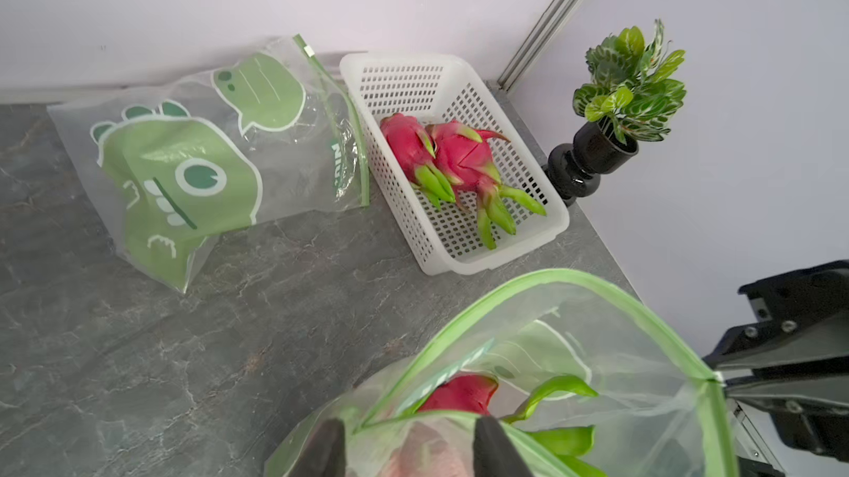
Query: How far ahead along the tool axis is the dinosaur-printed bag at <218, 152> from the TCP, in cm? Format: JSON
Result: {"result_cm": 30.7}
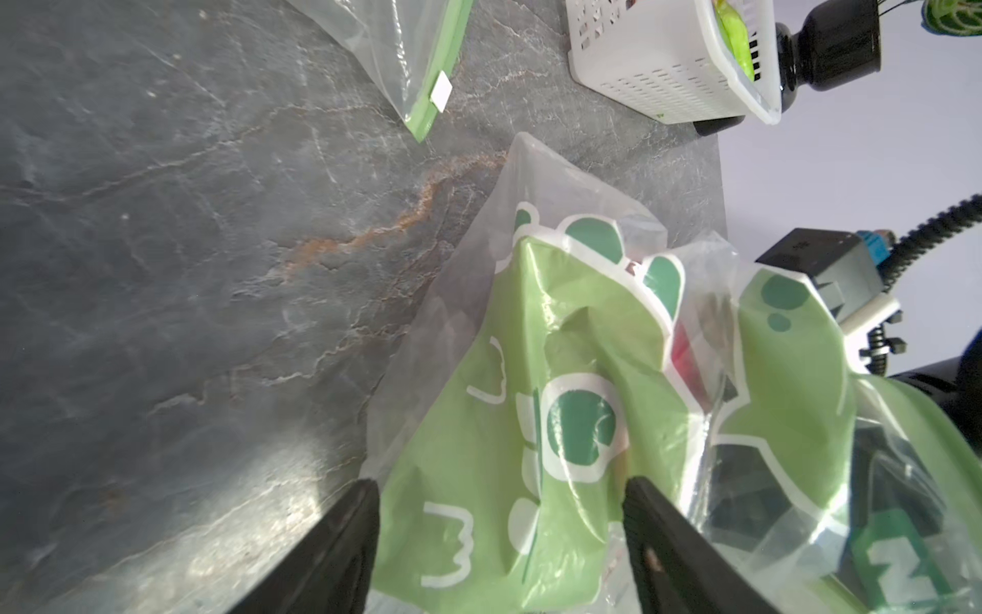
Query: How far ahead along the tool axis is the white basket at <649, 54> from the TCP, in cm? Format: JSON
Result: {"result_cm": 21.7}
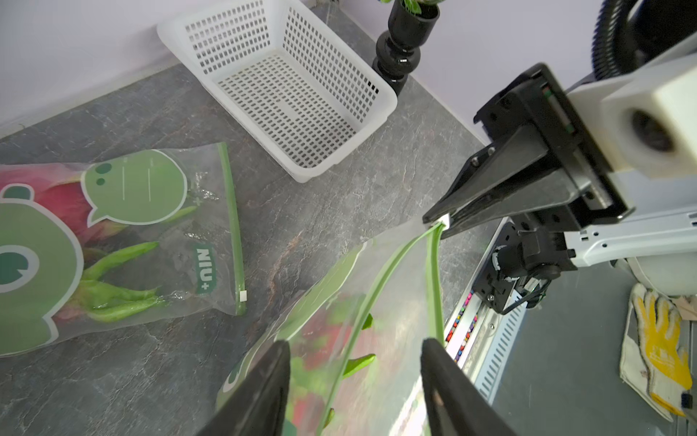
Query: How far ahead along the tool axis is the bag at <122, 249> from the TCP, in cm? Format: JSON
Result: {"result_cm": 18.8}
